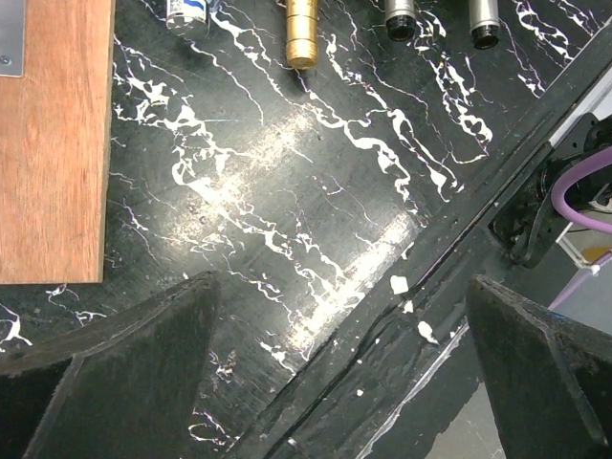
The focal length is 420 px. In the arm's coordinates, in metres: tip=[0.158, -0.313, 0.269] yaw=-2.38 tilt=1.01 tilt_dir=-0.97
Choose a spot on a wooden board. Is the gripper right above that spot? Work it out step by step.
Wooden board: at (30, 121)
Spot straight below the gripper: (277, 280)
Gap right in the image ≈ -0.209 m
Gap up in the image ≈ 0.130 m
Image right, in the arm's axes = (cos(yaw), sin(yaw)) = (cos(-2.38), sin(-2.38)) = (-0.724, -0.690)
Image up, in the arm's axes = (-sin(yaw), cos(yaw)) = (0.690, -0.724)
Move = gap right × image right + gap up × image up = -0.209 × (-0.724, -0.690) + 0.130 × (0.690, -0.724) = (0.241, 0.050) m
Target = tip + move = (0.158, -0.313) + (0.241, 0.050) = (0.399, -0.263) m
Distance to move = √(0.241² + 0.050²) = 0.246 m
Lined up (within 0.02 m)? 0.246 ≥ 0.02, so no
